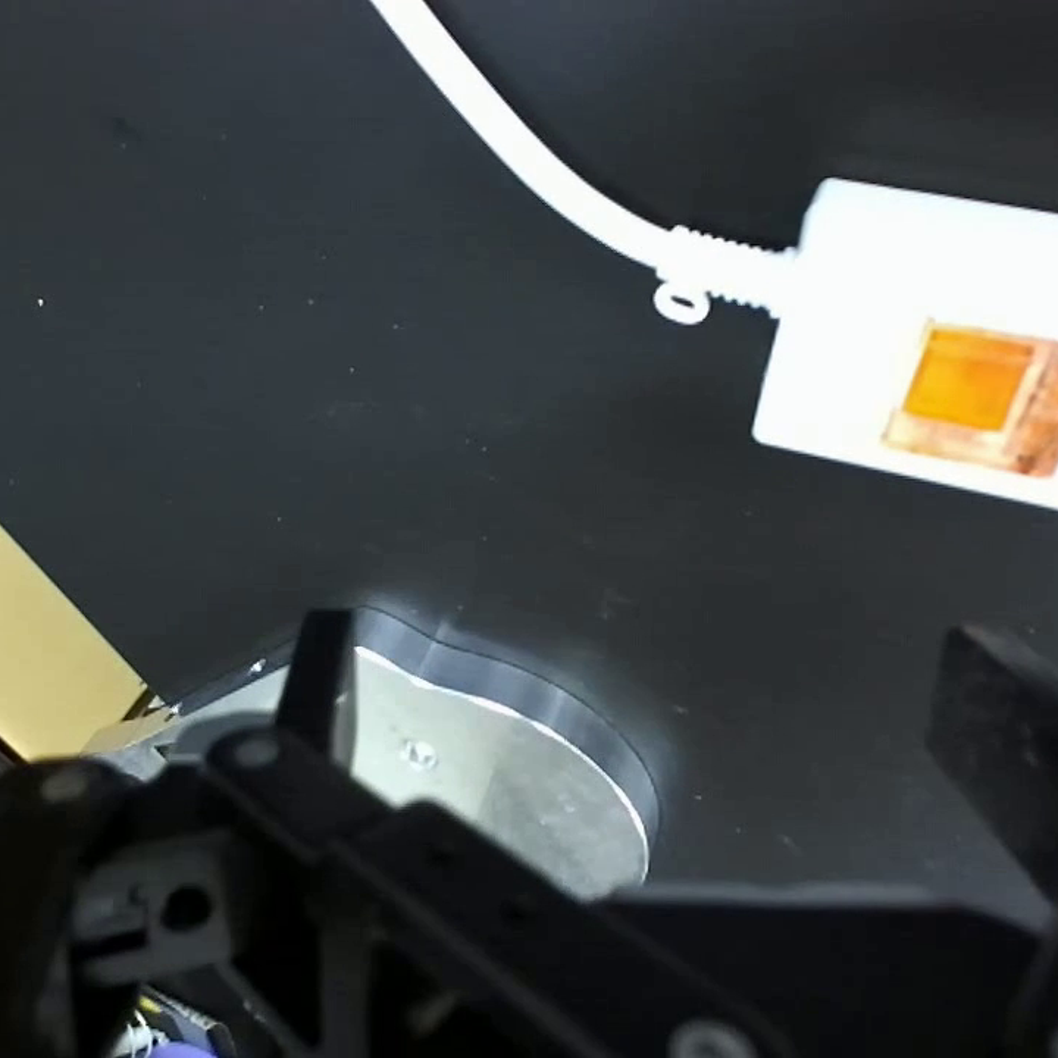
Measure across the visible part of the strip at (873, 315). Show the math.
Real span ≈ 6.1 cm
Opposite edges: (834, 461), (908, 190)
Apparent span = √((908 - 834)² + (461 - 190)²) = 281 px
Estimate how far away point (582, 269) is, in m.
0.278
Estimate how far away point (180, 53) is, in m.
0.280
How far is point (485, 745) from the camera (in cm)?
39.1
